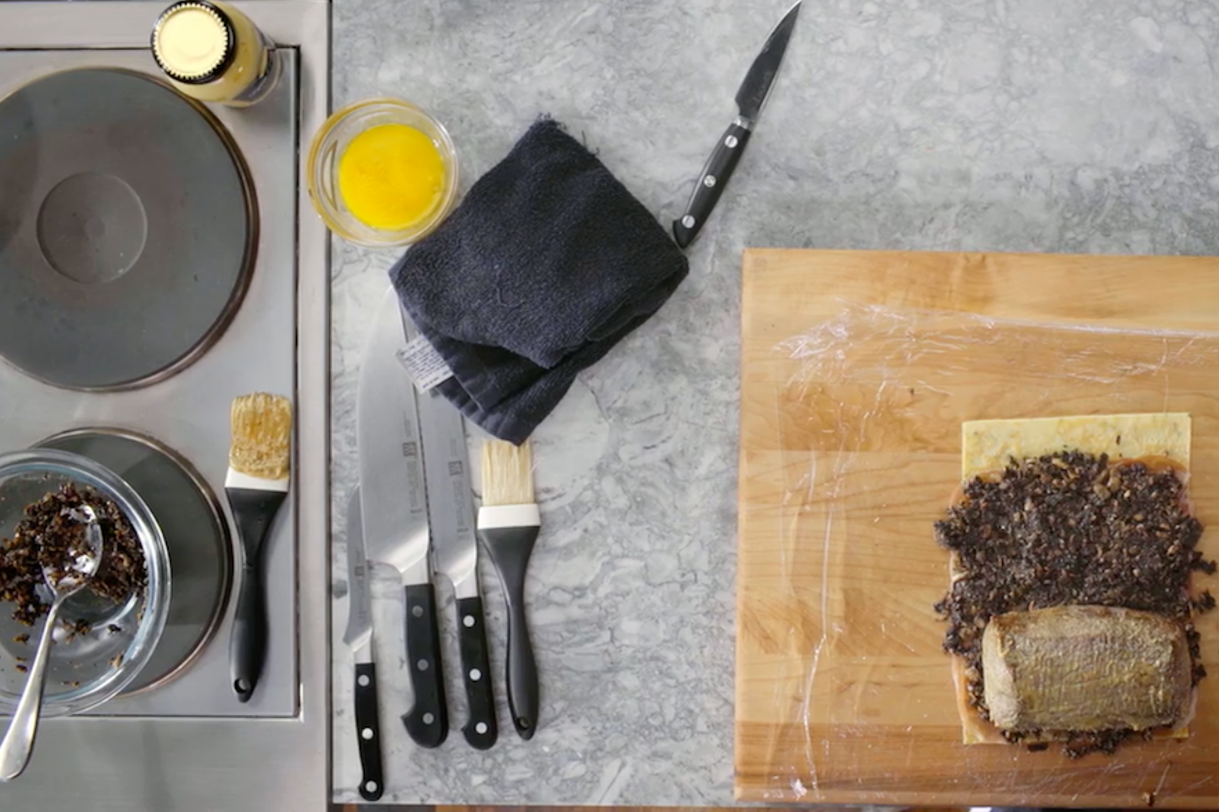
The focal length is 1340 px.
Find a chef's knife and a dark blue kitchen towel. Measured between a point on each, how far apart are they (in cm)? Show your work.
Chef's knife: pixel (401, 513), depth ~ 97.8 cm
Dark blue kitchen towel: pixel (536, 281), depth ~ 94.4 cm
Offset across the image ~ 19.8 cm
Depth offset = 97.8 - 94.4 = 3.4 cm
Distance = sqrt(offset across the image**2 + depth offset**2) = sqrt(19.8**2 + 3.4**2) = 20.1 cm
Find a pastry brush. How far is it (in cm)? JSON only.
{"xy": [256, 519], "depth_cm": 98.1}
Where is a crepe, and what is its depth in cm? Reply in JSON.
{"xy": [1041, 443], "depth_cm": 92.7}
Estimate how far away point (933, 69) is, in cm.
100.5
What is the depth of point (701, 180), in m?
0.99
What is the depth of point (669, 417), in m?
1.00
